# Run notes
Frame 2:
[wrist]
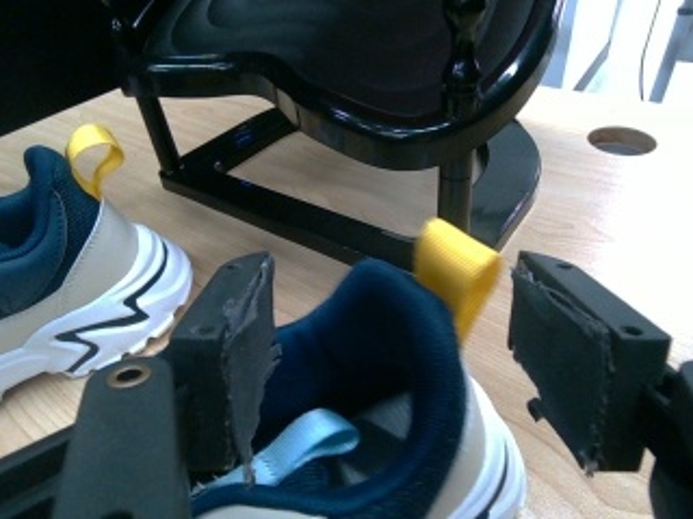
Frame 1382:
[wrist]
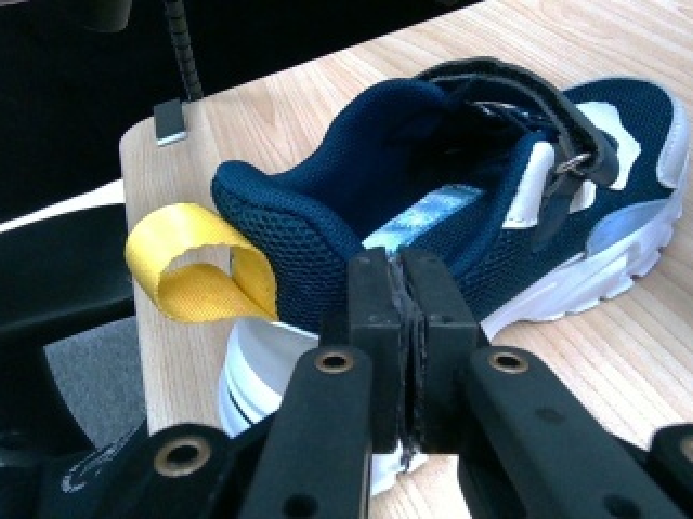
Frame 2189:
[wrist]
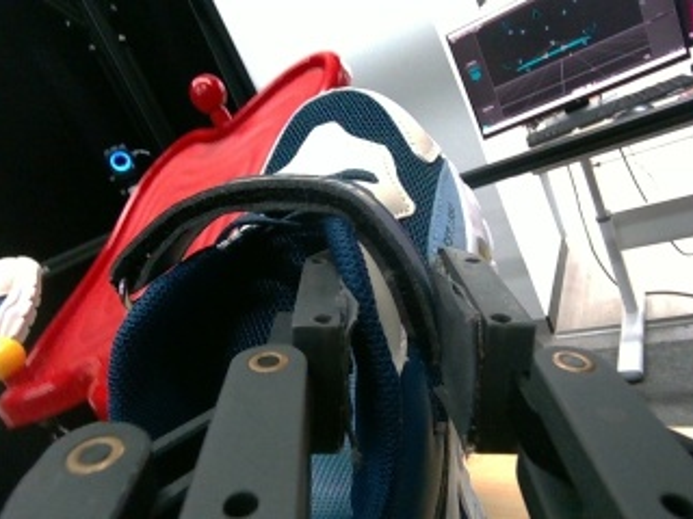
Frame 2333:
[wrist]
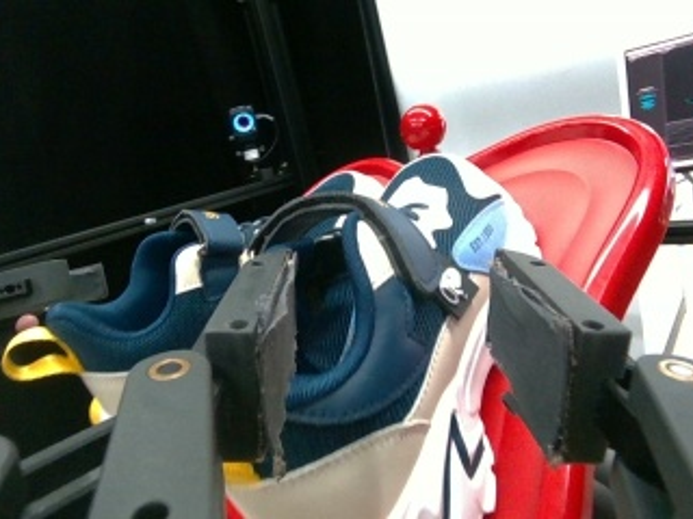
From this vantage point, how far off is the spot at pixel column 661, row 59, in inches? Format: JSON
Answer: {"answer_in": 49.0}
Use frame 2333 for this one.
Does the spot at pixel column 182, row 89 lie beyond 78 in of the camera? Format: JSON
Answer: {"answer": false}
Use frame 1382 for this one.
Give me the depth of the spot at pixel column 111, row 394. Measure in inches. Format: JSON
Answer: {"answer_in": 37.1}
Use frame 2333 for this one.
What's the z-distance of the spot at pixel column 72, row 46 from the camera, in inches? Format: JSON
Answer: {"answer_in": 43.2}
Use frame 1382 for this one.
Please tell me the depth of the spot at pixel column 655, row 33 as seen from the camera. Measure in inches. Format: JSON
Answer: {"answer_in": 12.1}
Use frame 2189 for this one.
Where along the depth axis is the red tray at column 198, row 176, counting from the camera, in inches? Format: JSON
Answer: {"answer_in": 16.4}
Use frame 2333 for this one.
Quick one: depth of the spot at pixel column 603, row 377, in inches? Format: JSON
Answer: {"answer_in": 2.8}
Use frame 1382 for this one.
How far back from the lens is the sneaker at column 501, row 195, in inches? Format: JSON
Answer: {"answer_in": 4.7}
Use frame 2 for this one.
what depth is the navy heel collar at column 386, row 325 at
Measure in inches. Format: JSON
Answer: {"answer_in": 5.1}
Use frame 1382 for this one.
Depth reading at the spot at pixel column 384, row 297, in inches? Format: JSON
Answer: {"answer_in": 3.2}
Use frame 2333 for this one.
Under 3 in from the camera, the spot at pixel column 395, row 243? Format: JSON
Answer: {"answer": false}
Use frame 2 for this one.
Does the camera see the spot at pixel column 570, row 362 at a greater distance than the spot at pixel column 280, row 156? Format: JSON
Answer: {"answer": false}
